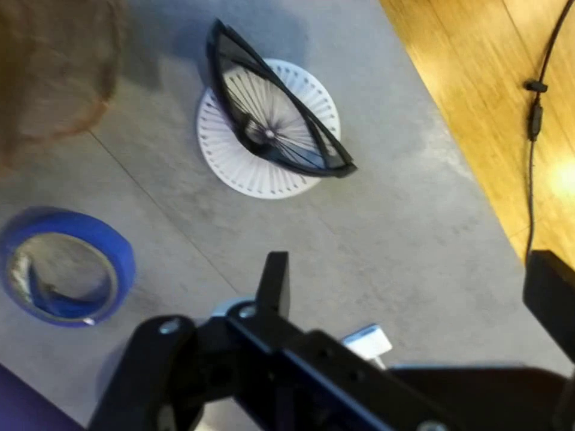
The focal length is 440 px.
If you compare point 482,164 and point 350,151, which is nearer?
point 350,151

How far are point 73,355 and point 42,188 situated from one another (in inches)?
6.55

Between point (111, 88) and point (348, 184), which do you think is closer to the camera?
point (111, 88)

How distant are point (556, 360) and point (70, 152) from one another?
0.470 metres

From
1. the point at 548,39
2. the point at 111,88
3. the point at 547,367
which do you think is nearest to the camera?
the point at 111,88

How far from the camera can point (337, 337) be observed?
41.0cm

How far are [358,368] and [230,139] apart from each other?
27.2 cm

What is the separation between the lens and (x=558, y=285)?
0.430 feet

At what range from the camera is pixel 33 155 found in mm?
352

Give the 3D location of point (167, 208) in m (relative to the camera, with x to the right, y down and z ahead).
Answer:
(-0.097, -0.006, 0.368)

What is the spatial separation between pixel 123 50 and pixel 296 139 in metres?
0.135

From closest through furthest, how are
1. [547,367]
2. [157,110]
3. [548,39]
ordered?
[157,110] < [547,367] < [548,39]

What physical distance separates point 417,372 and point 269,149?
25.1 cm

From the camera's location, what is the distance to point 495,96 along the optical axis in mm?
1067

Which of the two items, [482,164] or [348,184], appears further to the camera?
[482,164]

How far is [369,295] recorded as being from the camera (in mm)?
391

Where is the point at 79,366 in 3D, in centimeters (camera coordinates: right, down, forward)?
(-19.6, 14.3, 43.4)

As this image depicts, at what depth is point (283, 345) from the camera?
9.5 cm

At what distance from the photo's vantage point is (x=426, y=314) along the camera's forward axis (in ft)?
1.297

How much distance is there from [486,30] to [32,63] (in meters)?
1.014

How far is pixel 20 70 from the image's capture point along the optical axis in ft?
1.018

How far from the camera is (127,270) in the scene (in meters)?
0.378

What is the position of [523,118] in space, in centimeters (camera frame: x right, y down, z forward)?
(60.5, -25.0, 108.2)
